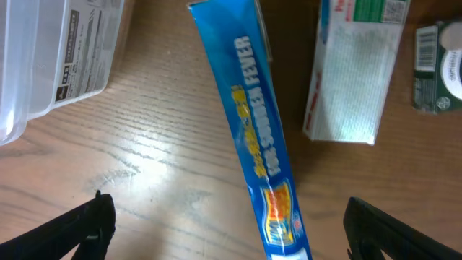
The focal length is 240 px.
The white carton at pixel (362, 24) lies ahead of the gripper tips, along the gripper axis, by 9.4 centimeters.
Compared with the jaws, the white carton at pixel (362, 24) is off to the right.
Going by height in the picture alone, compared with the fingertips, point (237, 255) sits lower.
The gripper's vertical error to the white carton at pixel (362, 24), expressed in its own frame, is 7.0 centimeters up.
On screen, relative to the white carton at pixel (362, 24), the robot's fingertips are lower.
